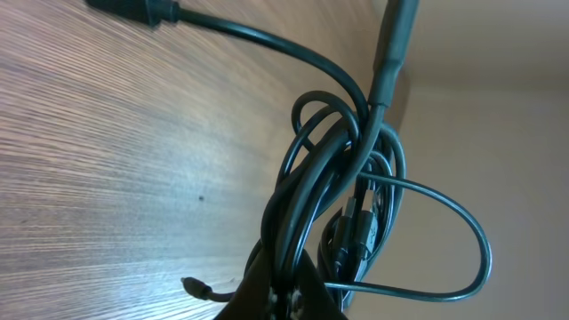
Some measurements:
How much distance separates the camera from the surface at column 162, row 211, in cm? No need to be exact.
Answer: 28 centimeters.
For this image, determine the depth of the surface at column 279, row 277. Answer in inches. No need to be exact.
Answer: Around 3 inches.
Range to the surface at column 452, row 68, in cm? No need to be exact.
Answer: Estimated at 69 centimeters.
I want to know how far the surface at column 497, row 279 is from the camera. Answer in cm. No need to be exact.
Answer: Its depth is about 68 centimeters.
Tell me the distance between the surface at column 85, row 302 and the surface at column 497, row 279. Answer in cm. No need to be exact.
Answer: Best guess: 82 centimeters.
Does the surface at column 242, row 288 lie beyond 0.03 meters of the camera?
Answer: Yes
